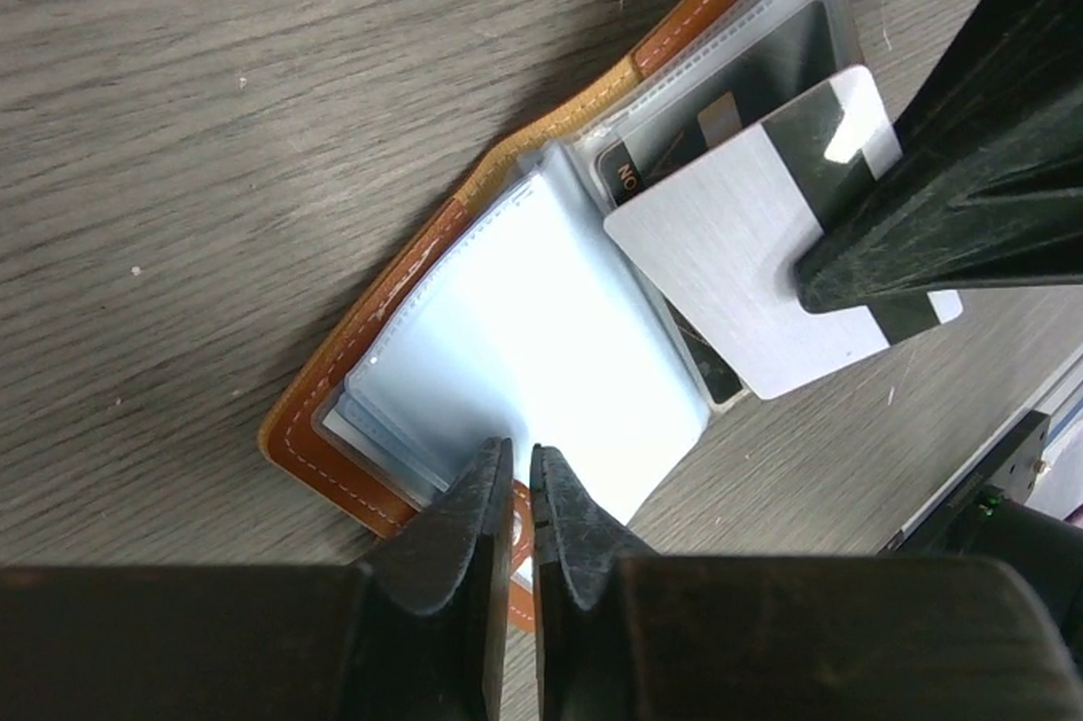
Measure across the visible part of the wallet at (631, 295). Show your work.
Real span ≈ 12.4 cm
Edges: (343, 509), (883, 110)
Span in the image = √((883 - 343)² + (509 - 110)²) = 671 px
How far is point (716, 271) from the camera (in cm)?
15.0
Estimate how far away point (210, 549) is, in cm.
12.6
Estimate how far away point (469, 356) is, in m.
0.14
